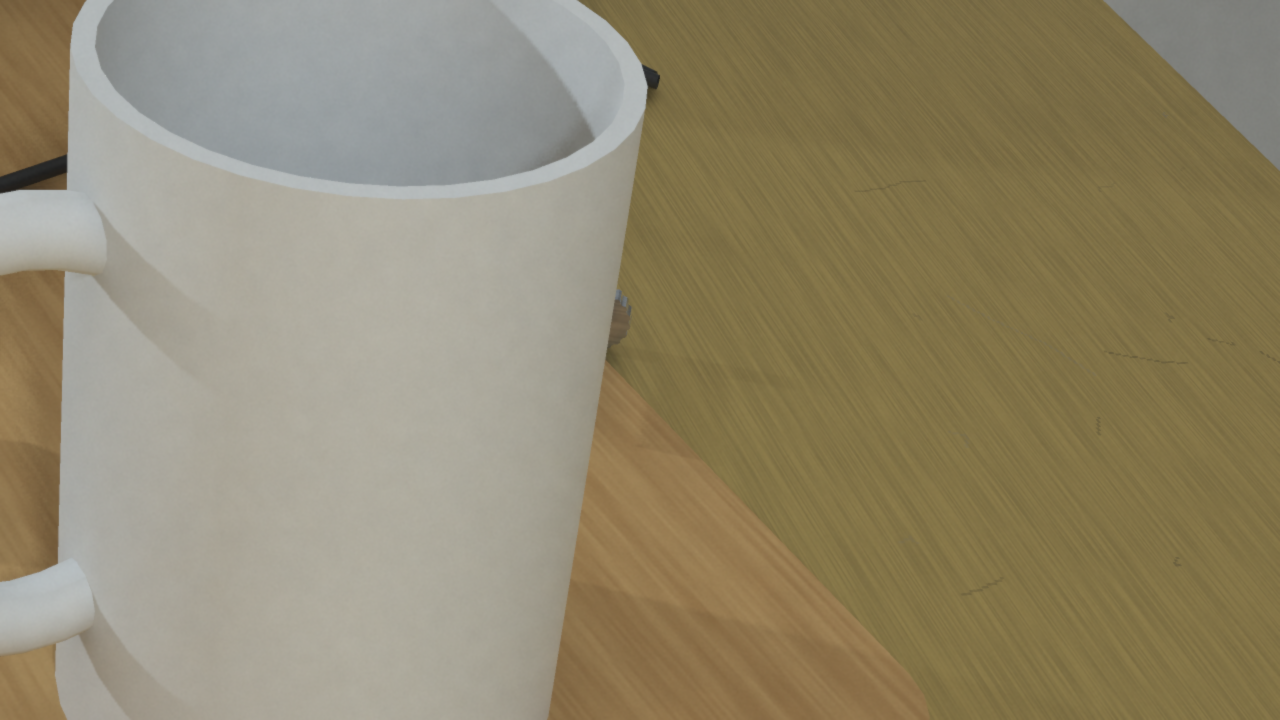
Measured from the camera, pixel column 809, row 449 is 0.451 m away.
Depth comparison of pixel column 437, row 135 and pixel column 510, row 187: the farther is pixel column 437, row 135.
Pixel column 743, row 291 and pixel column 510, row 187 sit about 0.193 m from each other.
With pixel column 159, row 535 set to zero depth, pixel column 743, row 291 sits at 0.163 m.
From where the picture was taken, pixel column 797, row 533 is about 0.430 m away.
The vector from pixel column 809, row 449 to pixel column 437, row 135 has a length of 0.111 m.
